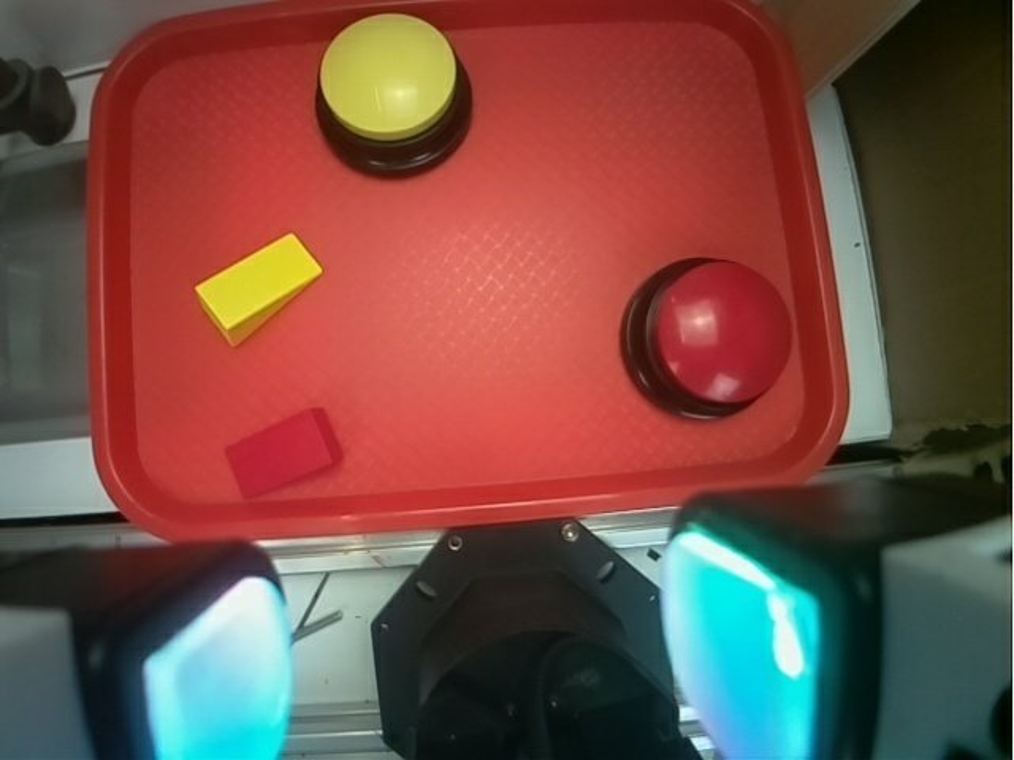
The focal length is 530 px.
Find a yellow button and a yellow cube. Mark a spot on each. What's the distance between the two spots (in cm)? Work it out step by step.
Yellow button: pixel (388, 72), depth: about 24.3 cm
Yellow cube: pixel (247, 292), depth: about 26.7 cm
Difference in the image plane: about 12.7 cm
Depth difference = 26.7 - 24.3 = 2.4 cm
Total distance = sqrt(difference in the image plane^2 + depth difference^2) = sqrt(12.7^2 + 2.4^2) = 12.9 cm
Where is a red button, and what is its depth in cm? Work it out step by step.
Position in the image: (723, 328)
Edges: (723, 262), (723, 402)
Span in pixels = 402 - 262 = 140 px
True span: about 6.8 cm
Depth = focal length * true span / span in pixels = 530 * 6.8 / 140 = 25.7 cm
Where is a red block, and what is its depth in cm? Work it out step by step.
Position in the image: (297, 447)
Edges: (272, 426), (294, 480)
Span in pixels = sqrt((294 - 272)^2 + (480 - 426)^2) = 58 px
True span: about 3.0 cm
Depth = focal length * true span / span in pixels = 530 * 3.0 / 58 = 27.4 cm
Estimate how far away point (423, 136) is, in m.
0.257
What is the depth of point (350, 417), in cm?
27.5
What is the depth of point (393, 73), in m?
0.243
